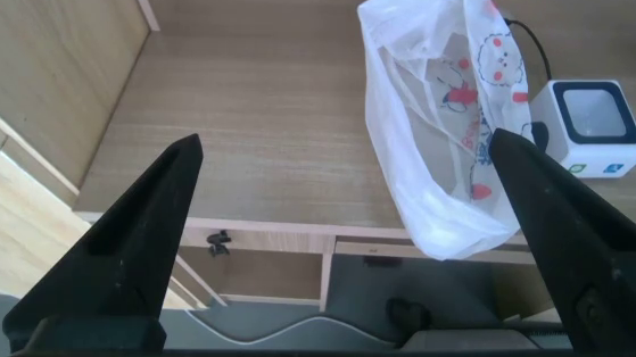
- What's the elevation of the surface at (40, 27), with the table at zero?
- 15.0 centimetres
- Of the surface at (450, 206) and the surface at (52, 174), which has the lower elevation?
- the surface at (52, 174)
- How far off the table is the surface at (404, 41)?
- 3.9 centimetres
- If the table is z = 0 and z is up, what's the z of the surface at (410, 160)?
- 9.2 centimetres
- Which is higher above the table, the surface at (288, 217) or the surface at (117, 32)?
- the surface at (117, 32)
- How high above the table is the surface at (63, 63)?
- 10.4 centimetres
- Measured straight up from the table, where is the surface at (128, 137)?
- 0.0 centimetres
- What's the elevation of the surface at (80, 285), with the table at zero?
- 33.0 centimetres
